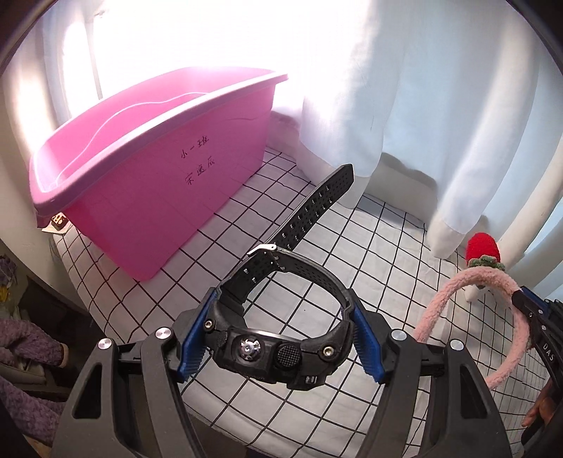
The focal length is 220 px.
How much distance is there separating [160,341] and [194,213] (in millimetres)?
223

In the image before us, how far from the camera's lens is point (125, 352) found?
61mm

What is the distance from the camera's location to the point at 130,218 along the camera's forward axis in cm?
16.7

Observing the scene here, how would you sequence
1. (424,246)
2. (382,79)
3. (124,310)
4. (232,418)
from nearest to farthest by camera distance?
(232,418)
(382,79)
(124,310)
(424,246)

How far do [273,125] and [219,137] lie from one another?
223 mm

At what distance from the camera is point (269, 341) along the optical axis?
0.219ft

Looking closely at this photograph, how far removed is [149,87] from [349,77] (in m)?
0.344

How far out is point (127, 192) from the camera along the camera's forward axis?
14.7 cm

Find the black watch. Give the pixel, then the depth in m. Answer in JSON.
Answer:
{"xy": [278, 338], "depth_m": 0.068}

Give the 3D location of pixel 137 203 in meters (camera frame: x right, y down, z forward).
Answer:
(-0.133, -0.030, 0.164)

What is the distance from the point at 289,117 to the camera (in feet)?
1.230

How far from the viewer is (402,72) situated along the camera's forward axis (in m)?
0.211

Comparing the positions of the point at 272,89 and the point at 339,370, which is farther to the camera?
the point at 272,89

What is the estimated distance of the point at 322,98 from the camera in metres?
0.254

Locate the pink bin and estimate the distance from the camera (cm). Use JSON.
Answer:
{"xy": [148, 176], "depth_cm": 16.1}

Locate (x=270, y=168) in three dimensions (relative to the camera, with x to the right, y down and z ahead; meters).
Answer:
(-0.022, -0.128, 0.401)

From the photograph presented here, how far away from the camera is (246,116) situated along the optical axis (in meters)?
0.246

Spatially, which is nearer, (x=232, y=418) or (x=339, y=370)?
(x=232, y=418)

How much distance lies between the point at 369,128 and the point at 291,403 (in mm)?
349
